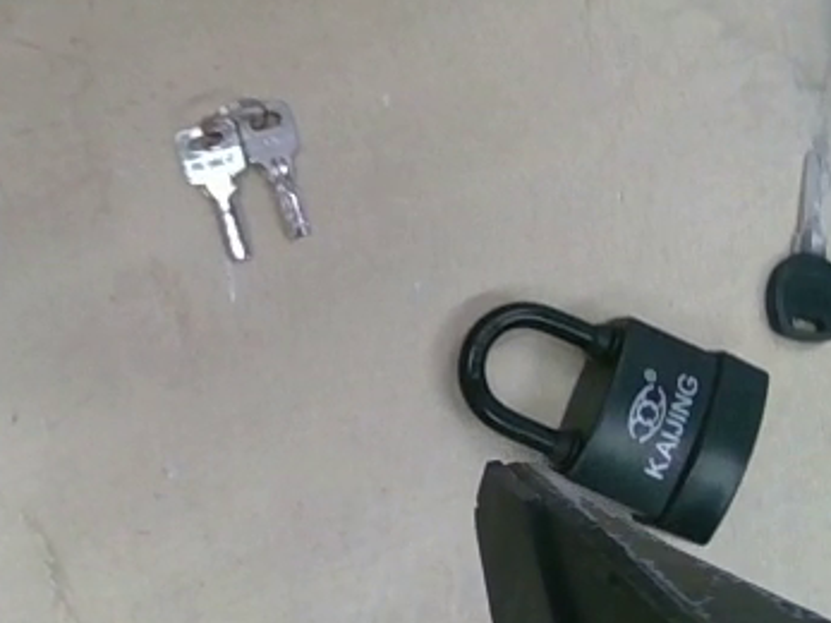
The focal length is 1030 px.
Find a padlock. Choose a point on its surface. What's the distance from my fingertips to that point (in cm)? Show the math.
Where the fingertips would meet: pixel (211, 480), depth ≈ 14.8 cm
Padlock: pixel (626, 415), depth ≈ 29.8 cm
Forward = object depth − fingertip depth = 29.8 − 14.8 = 15.0 cm
Right of the fingertips ≈ 11.2 cm
Down from the fingertips ≈ 0.6 cm
Distance = √(forward² + right² + down²) = √(15.0² + 11.2² + 0.6²) = 18.7 cm
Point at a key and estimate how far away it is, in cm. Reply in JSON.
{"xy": [805, 291], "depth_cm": 33.2}
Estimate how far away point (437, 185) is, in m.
0.32
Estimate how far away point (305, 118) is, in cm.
31.2
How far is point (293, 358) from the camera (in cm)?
30.8
